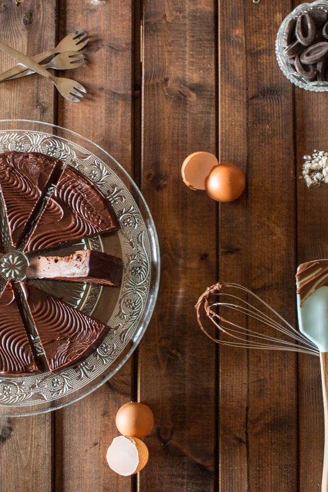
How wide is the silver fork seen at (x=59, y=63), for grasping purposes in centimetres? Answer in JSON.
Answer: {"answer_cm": 1.7}
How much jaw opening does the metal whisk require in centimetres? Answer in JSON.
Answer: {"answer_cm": 5.9}
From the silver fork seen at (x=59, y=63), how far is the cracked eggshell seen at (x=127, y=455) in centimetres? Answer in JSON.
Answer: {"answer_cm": 44.3}
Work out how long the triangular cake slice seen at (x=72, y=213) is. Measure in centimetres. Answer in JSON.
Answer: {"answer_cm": 10.7}
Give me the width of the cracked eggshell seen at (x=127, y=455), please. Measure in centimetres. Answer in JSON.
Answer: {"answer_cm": 4.2}
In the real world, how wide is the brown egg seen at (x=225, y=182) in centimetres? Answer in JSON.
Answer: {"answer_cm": 4.3}
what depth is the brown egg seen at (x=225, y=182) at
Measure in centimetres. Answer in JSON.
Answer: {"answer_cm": 54.2}
